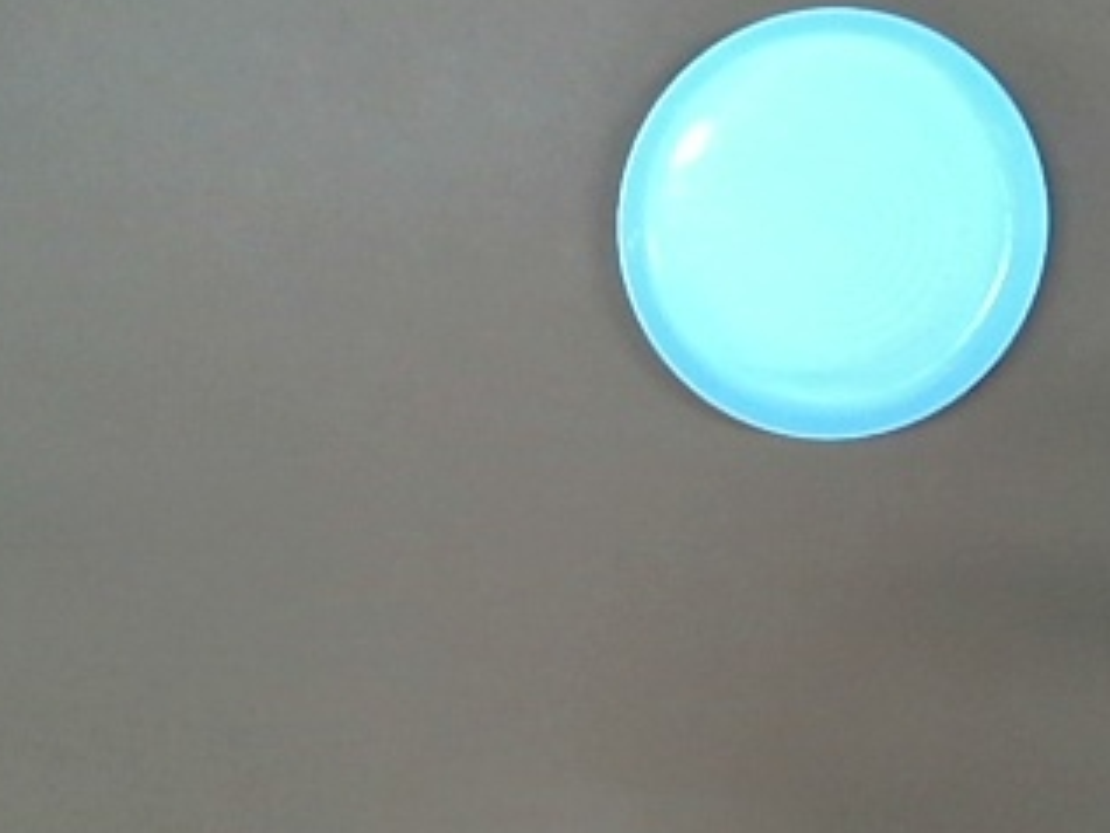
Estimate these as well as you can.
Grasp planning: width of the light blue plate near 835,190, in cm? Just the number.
18.7
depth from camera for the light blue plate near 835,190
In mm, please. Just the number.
596
